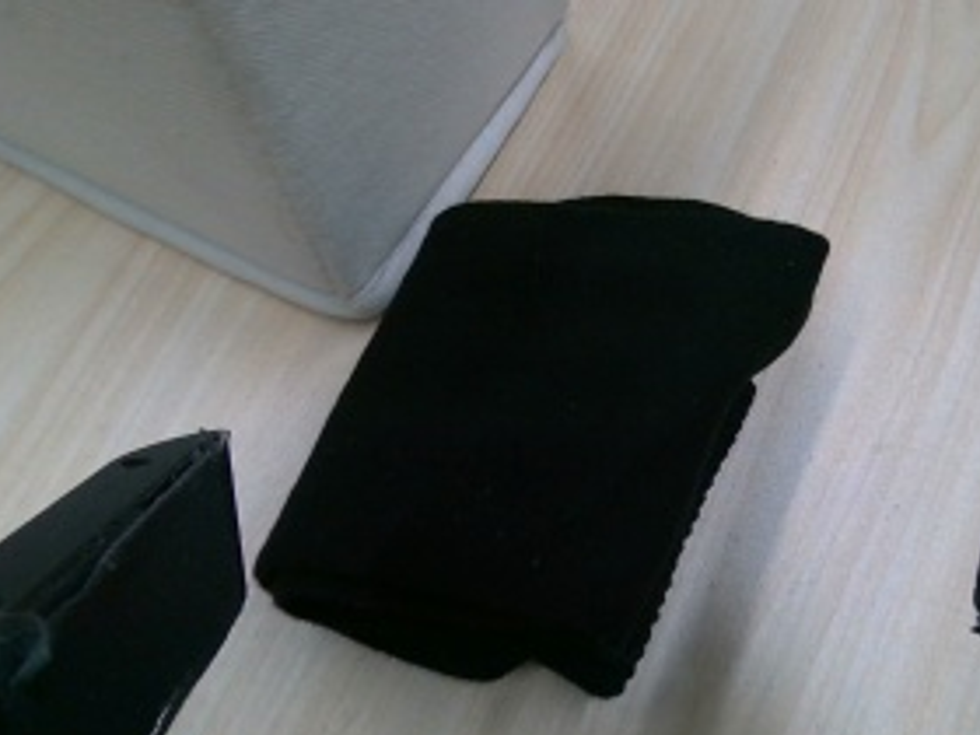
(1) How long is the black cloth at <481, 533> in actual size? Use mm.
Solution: 110 mm
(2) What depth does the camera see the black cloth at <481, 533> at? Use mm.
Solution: 144 mm
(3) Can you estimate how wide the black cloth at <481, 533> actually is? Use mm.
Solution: 76 mm
